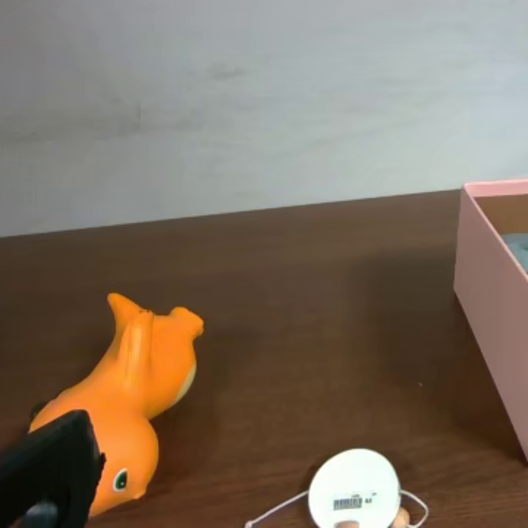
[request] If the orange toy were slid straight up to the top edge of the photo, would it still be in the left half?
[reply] yes
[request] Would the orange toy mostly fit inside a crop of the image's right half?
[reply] no
